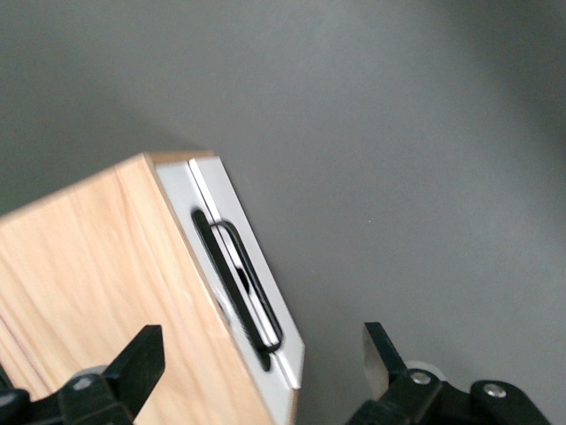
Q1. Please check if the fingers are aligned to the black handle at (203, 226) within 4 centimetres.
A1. No.

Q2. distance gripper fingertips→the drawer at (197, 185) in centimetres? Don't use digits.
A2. Twenty-eight centimetres.

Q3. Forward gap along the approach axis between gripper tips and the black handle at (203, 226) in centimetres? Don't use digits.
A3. Twenty-one centimetres.

